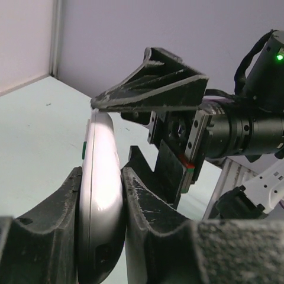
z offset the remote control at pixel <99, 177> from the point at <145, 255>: 1.7 inches
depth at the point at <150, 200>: 3.8 inches
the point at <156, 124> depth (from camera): 11.0 inches
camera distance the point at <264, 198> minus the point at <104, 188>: 15.7 inches
